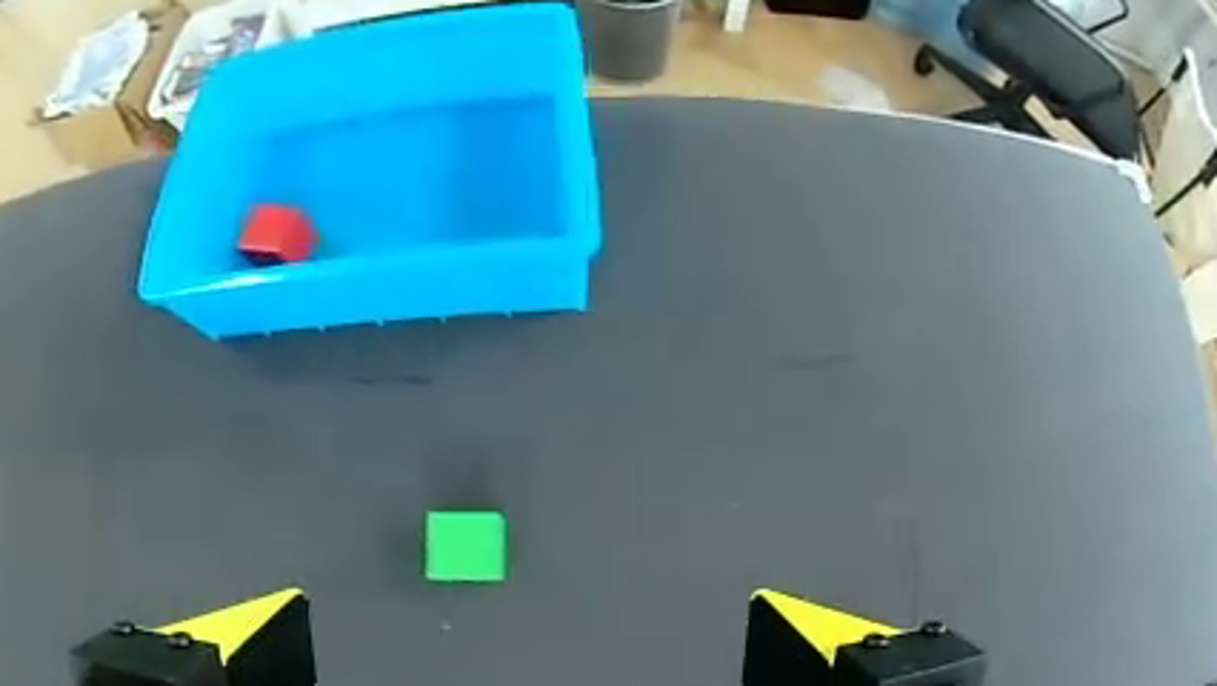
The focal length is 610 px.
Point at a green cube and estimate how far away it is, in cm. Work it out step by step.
Pixel: (464, 547)
Edges: (424, 547), (507, 547)
Apparent span = 507 − 424 = 83 px
True span ≈ 3.5 cm
Distance = focal length × true span ÷ apparent span = 610 × 3.5 ÷ 83 = 25.7 cm
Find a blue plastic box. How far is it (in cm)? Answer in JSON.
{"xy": [389, 287], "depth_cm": 26.5}
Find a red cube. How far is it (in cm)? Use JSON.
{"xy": [272, 232], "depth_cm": 29.3}
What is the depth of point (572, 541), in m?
0.271
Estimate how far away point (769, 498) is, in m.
0.272
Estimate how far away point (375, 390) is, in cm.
29.7
